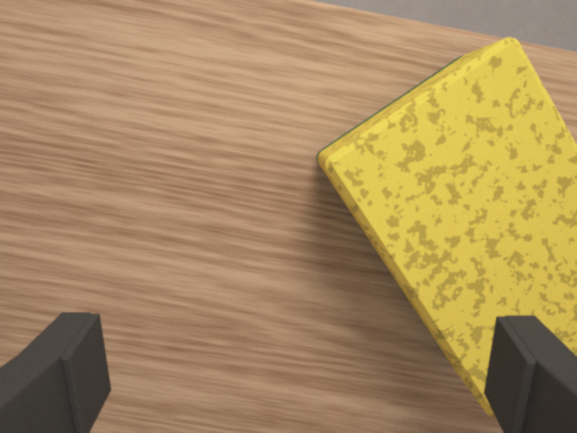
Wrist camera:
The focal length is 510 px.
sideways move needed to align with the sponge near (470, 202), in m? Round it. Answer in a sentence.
The off-center distance of the sponge near (470, 202) from the gripper centerline is 0.05 metres to the right.
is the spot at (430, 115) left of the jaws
no
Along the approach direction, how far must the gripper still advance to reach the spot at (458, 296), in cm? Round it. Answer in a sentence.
Along where the gripper points, the separation between its tips and the spot at (458, 296) is 3 centimetres.
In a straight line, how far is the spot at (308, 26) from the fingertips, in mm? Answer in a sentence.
The spot at (308, 26) lies roughly 109 millimetres from the fingertips.
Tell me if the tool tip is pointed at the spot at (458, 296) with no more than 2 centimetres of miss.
no
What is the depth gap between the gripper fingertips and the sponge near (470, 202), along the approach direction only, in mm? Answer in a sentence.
Along the gripper's pointing direction, the sponge near (470, 202) lies ahead of the fingertips by 32 millimetres.
